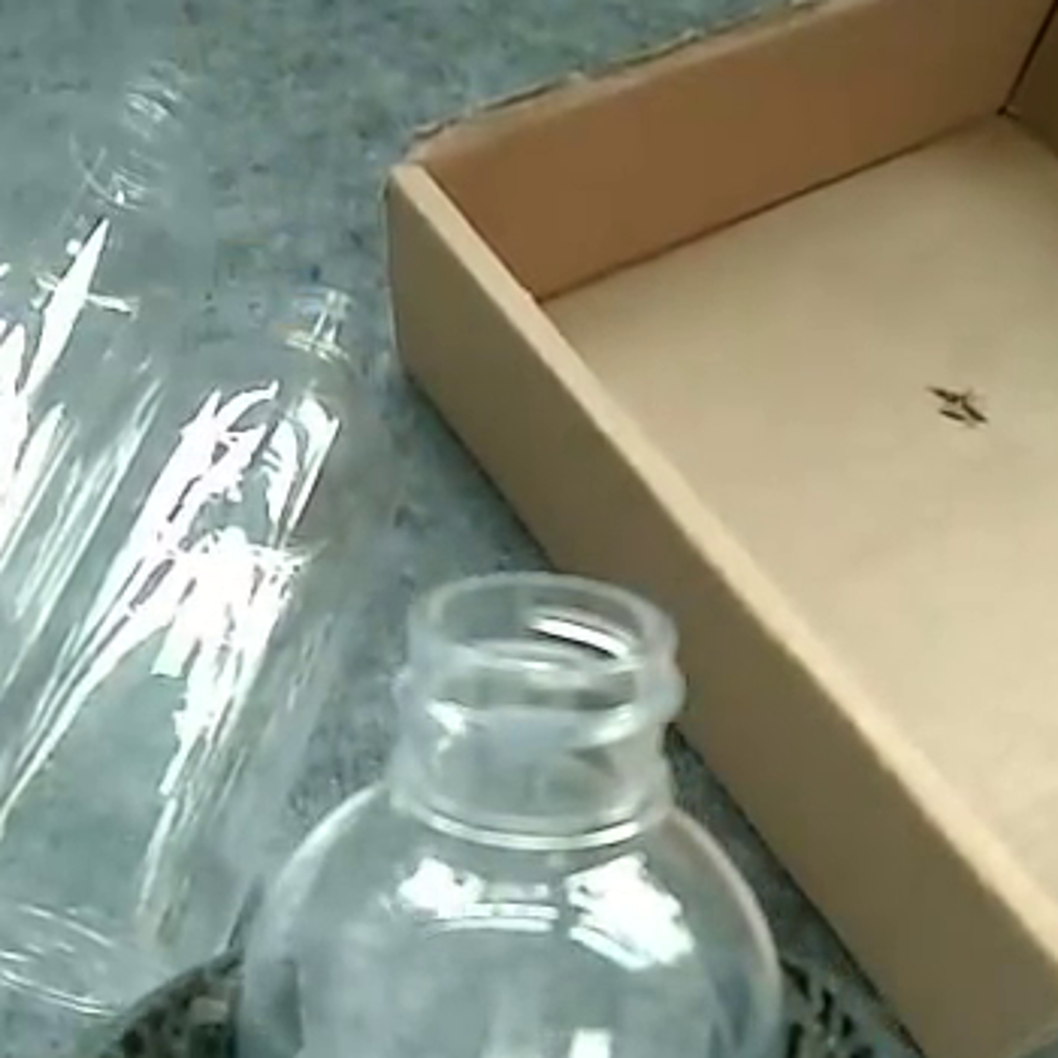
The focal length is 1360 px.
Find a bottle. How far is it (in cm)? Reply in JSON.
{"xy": [512, 993], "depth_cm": 10.5}
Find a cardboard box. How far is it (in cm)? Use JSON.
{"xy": [956, 343], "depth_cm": 25.1}
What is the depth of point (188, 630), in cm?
21.3
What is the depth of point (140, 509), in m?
0.223
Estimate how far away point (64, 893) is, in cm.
19.1
